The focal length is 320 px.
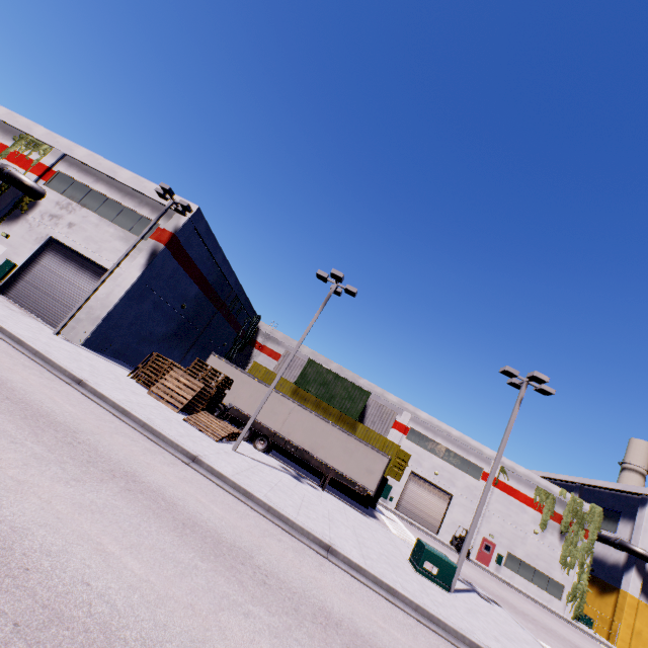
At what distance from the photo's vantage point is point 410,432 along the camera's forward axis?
3784cm

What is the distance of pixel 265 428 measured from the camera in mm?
20391

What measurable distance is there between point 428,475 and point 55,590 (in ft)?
126

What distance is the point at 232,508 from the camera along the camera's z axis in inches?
347

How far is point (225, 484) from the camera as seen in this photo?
33.4ft

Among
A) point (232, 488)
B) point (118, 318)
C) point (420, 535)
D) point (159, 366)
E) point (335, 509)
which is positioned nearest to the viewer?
point (232, 488)

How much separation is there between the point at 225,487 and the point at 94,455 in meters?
4.05

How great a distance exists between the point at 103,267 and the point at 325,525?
63.6ft

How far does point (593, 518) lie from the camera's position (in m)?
34.5

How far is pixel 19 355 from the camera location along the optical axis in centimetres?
1086

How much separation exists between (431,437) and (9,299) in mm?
39156

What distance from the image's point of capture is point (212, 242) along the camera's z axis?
964 inches

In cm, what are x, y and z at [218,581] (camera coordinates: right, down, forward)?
(-175, 426, 536)

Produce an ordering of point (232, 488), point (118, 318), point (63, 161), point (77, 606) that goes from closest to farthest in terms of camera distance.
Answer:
point (77, 606) → point (232, 488) → point (118, 318) → point (63, 161)

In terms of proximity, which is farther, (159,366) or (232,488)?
(159,366)

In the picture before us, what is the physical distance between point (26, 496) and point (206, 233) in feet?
69.3

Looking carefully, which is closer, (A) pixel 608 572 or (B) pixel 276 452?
(B) pixel 276 452

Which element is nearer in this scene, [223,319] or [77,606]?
[77,606]

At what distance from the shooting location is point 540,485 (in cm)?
3569

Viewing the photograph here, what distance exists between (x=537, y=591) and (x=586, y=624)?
8436 mm

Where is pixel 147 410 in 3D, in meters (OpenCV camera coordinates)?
(-6.89, 3.38, 12.63)

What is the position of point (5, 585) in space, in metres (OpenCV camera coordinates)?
(-3.21, 2.64, 3.27)

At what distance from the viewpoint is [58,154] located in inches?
899
